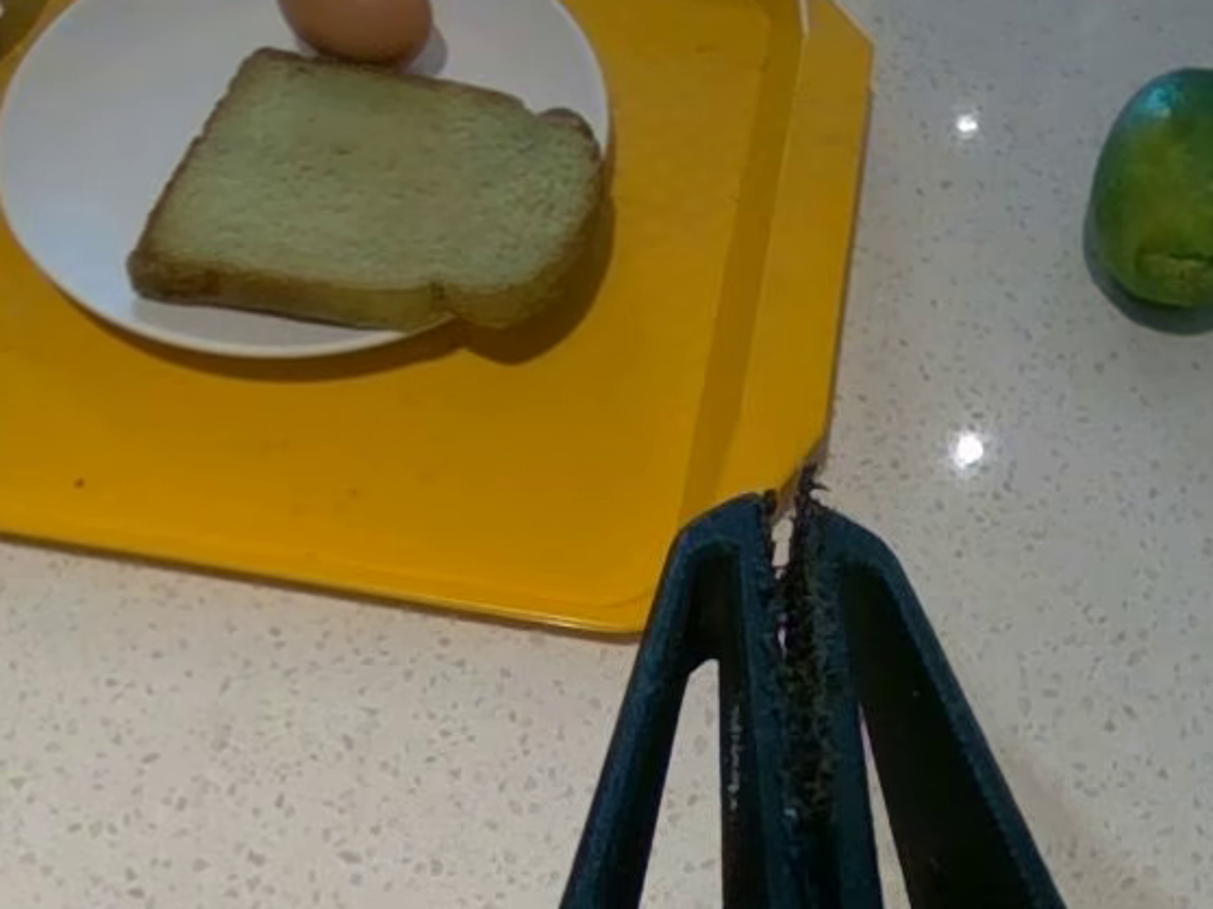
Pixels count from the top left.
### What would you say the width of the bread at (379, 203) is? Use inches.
5.4 in

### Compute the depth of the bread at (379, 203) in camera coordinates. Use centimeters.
43.4 cm

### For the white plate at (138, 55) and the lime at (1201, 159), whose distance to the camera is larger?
The white plate

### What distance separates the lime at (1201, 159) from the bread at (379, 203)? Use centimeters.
25.2 cm

